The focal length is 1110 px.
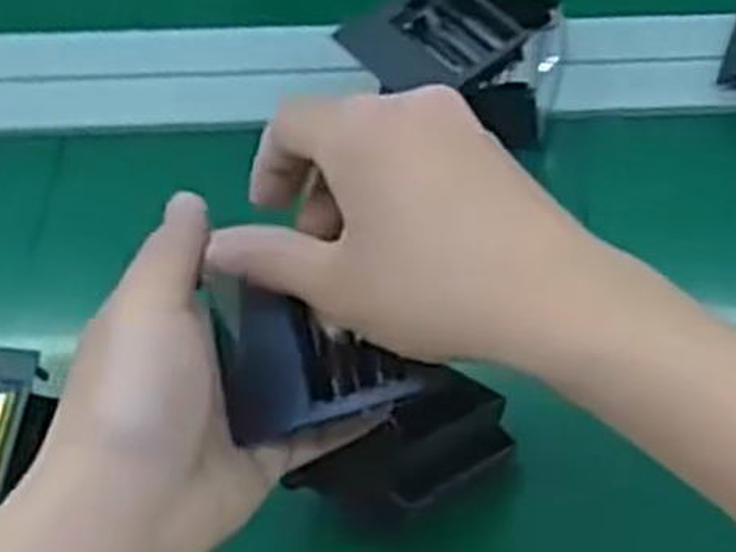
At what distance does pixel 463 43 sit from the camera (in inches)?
26.50

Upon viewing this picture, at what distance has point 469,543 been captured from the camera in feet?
1.819

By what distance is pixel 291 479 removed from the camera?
0.481 meters

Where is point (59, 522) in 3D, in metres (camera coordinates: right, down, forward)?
(-0.090, 0.077, 0.370)

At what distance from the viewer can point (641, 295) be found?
0.354 m

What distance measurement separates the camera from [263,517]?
22.12 inches

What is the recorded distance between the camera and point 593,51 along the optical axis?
69.3 cm

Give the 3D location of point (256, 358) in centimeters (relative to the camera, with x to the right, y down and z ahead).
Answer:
(-3.9, 3.2, 44.5)

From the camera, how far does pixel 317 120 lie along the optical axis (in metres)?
0.381

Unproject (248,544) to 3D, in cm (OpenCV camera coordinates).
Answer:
(-5.4, 13.0, 55.7)

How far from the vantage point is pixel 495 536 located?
1.815 feet

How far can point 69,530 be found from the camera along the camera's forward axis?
0.369 m

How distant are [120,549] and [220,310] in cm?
11.1
